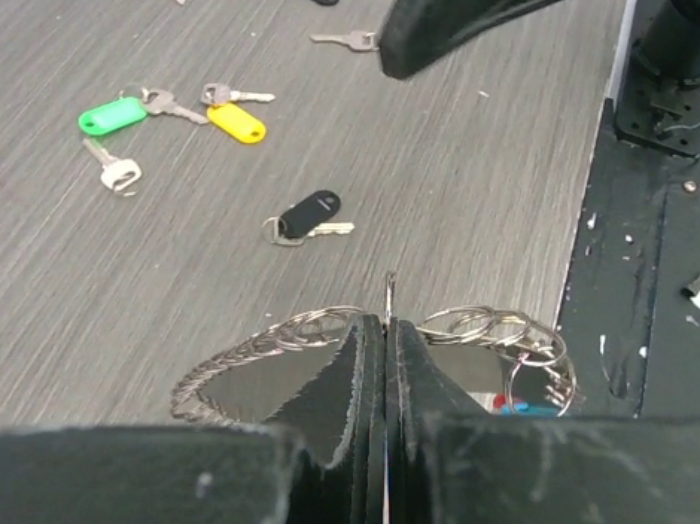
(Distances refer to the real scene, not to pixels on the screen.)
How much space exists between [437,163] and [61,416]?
0.940ft

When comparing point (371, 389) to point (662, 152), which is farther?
point (662, 152)

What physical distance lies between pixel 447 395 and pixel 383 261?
0.294 meters

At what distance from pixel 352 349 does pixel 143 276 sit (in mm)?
285

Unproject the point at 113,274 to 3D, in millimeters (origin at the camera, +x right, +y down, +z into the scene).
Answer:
(-144, 8, 371)

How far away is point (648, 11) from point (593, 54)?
0.079 meters

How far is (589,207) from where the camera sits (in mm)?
414

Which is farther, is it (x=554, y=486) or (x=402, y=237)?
(x=402, y=237)

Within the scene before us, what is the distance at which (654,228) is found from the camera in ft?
1.338

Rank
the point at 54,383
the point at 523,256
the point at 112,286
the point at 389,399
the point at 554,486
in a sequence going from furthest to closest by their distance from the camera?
the point at 523,256
the point at 112,286
the point at 54,383
the point at 389,399
the point at 554,486

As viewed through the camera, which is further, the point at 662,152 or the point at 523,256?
the point at 662,152

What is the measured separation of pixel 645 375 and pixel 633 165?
172 mm

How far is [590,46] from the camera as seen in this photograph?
0.498 metres

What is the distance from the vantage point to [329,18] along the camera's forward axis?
49.4cm

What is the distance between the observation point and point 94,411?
0.331 metres

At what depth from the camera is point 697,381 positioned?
13.80 inches

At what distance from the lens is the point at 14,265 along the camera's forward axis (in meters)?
0.370

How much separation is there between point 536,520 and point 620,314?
1.254 ft

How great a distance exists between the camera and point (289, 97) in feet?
1.470

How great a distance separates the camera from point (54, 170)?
405 mm

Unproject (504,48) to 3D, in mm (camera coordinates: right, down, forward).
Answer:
(133, -183, 489)

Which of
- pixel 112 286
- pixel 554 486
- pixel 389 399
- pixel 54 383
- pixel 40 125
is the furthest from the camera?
pixel 40 125

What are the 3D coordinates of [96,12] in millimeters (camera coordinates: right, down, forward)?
(-202, -200, 480)
